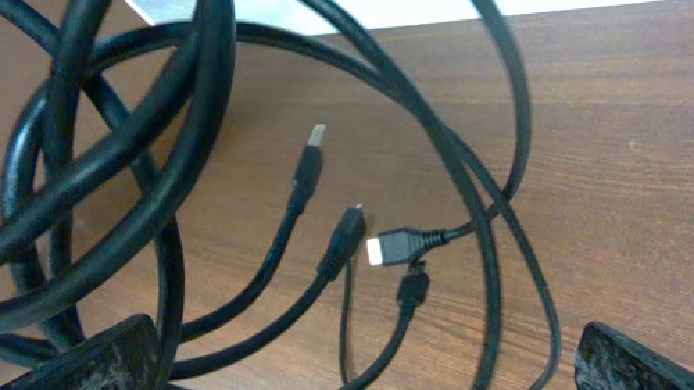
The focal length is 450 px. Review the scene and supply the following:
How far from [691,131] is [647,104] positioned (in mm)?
49

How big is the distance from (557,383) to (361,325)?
0.19m

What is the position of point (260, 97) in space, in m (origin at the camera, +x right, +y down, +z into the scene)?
(-0.145, -0.164, 0.765)

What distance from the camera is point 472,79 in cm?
55.5

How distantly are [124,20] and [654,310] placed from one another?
1.00m

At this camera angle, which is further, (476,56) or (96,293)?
(96,293)

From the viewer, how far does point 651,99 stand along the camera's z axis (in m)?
0.43

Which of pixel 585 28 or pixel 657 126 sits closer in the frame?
pixel 657 126

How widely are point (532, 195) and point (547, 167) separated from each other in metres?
0.04

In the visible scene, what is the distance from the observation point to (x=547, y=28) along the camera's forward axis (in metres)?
0.54

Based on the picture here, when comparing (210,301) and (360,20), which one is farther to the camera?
(360,20)

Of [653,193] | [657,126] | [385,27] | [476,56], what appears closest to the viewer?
[653,193]

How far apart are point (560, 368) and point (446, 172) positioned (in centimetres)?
23.0

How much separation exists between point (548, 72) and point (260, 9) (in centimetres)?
50.4

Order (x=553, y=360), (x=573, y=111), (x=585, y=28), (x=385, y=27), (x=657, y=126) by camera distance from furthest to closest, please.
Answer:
(x=385, y=27) → (x=585, y=28) → (x=573, y=111) → (x=657, y=126) → (x=553, y=360)

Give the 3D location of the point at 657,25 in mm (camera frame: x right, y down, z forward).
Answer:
(337, -184, 463)

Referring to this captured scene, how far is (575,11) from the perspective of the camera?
527 mm

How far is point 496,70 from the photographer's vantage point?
1.782 feet

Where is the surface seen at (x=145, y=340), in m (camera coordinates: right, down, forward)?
(-0.039, 0.029, 0.091)

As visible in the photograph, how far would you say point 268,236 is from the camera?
0.59 m

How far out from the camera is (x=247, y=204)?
2.111ft

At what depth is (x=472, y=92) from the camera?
1.787ft

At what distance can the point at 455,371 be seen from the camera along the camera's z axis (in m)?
0.40
